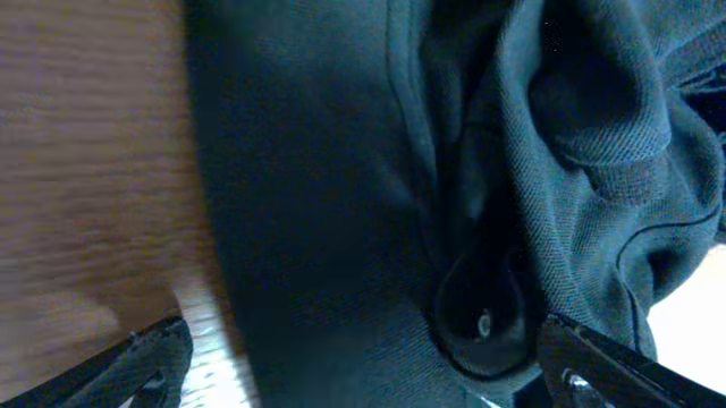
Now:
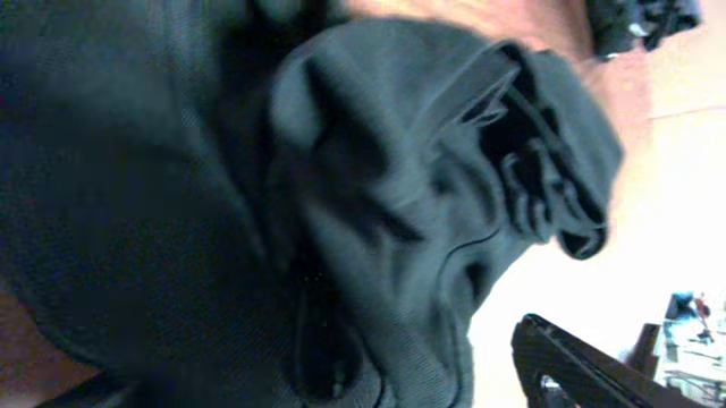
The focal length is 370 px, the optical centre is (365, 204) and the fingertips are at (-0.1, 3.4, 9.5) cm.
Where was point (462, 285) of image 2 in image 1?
[643, 270]
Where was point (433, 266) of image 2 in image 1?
[618, 240]
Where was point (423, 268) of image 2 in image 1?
[608, 237]
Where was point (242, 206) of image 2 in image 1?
[431, 145]
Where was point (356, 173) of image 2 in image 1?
[586, 115]
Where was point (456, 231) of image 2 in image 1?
[649, 211]
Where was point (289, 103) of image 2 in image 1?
[523, 31]
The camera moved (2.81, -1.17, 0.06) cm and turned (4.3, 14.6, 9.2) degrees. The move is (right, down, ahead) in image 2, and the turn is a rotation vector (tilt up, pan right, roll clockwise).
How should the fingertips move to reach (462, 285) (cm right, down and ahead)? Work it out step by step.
Same point in image 1: (643, 270)
Lens distortion: small
Corrected for the turn = (643, 270) rotated by (-4.3, -14.6, -9.2) degrees = (527, 255)
Disparity in x = 527 - 462 = 65 px
Pixels from centre = 527 - 365 = 162 px
Depth = (focal length × move right - pixels from centre × move ahead) / disparity = (370 × 2.81 - 162 × 0.06) / 65 = (1039.7 - 9.72) / 65 = 1029.98 / 65 = 15.8 cm
Right of the camera = (x - centre x) × depth / focal length = (462 - 365) × 15.8 / 370 = 4.1 cm
Down from the camera = (y - centre y) × depth / focal length = (285 - 204) × 15.8 / 370 = 3.5 cm
Offset = (right, down, depth) - fingertips = (4.1, 3.5, 15.8) - (-0.1, 3.4, 9.5) = (4.2, 0.1, 6.3) cm
Would the fingertips close on that exact spot? no
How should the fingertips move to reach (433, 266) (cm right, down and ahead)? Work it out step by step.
Same point in image 1: (618, 240)
Lens distortion: small
Corrected for the turn = (618, 240) rotated by (-4.3, -14.6, -9.2) degrees = (503, 233)
Disparity in x = 503 - 433 = 70 px
Pixels from centre = 503 - 365 = 138 px
Depth = (focal length × move right - pixels from centre × move ahead) / disparity = (370 × 2.81 - 138 × 0.06) / 70 = (1039.7 - 8.28) / 70 = 1031.42 / 70 = 14.7 cm
Right of the camera = (x - centre x) × depth / focal length = (433 - 365) × 14.7 / 370 = 2.7 cm
Down from the camera = (y - centre y) × depth / focal length = (266 - 204) × 14.7 / 370 = 2.5 cm
Offset = (right, down, depth) - fingertips = (2.7, 2.5, 14.7) - (-0.1, 3.4, 9.5) = (2.8, -0.9, 5.2) cm
Would the fingertips close on that exact spot? no
